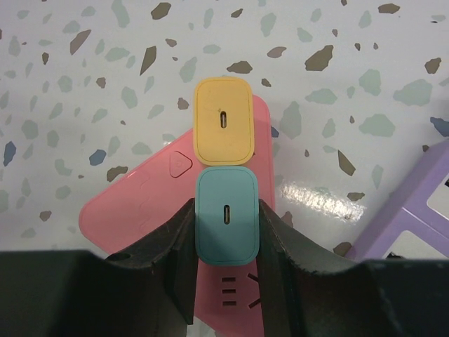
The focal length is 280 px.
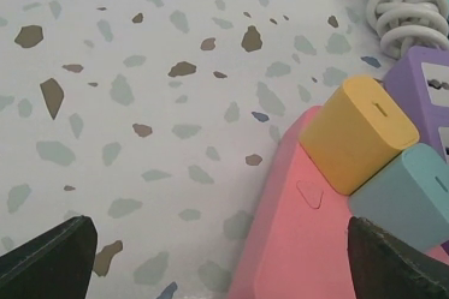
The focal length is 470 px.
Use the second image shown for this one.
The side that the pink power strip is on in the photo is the right.
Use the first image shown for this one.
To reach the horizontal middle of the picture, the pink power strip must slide right.
